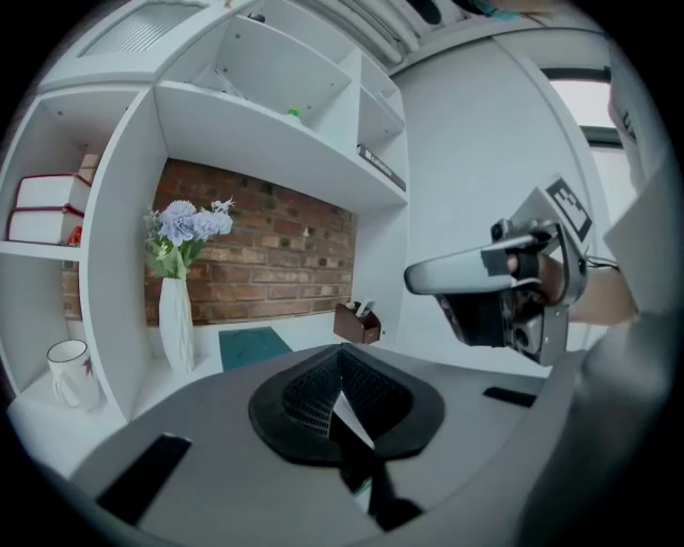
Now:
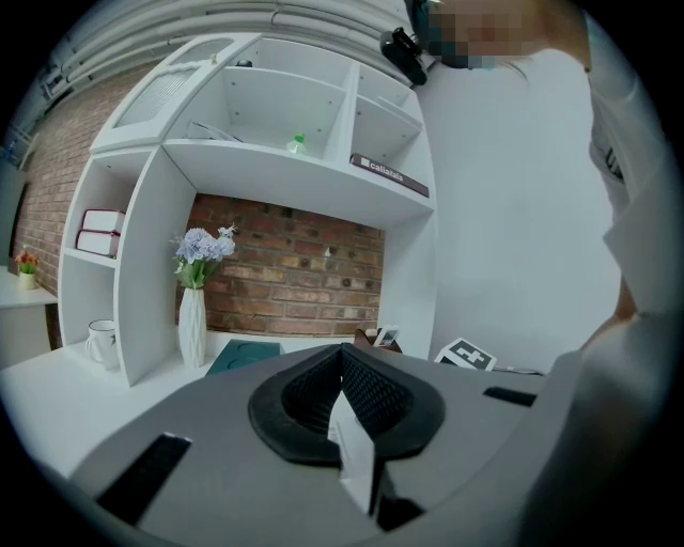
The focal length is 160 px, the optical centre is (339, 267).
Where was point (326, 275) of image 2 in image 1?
[305, 254]
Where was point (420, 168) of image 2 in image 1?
[399, 163]
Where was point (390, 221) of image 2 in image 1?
[365, 207]
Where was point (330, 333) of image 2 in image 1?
[310, 311]
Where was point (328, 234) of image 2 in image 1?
[307, 214]
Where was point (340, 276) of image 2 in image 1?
[317, 255]
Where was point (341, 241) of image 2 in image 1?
[318, 222]
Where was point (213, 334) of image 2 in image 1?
[197, 330]
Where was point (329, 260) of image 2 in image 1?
[308, 240]
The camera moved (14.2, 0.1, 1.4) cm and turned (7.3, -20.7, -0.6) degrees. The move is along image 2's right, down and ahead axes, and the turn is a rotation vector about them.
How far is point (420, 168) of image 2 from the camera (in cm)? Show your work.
In image 1: (399, 163)
Lens distortion: too large to triangulate
Depth ~ 44.7 cm
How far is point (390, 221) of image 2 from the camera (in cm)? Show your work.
In image 1: (365, 207)
Lens distortion: small
With the camera's turn undone = (365, 207) rotated by (-7.3, 20.7, 0.6) degrees = (429, 224)
Parallax in x = 429 - 390 = 39 px
Pixels from centre = 429 - 339 = 90 px
Depth = (focal length * move right - pixels from centre * move ahead) / parallax = (160 * 14.2 - 90 * 1.4) / 39 = (2272 - 126) / 39 = 2146 / 39 = 55.0 cm
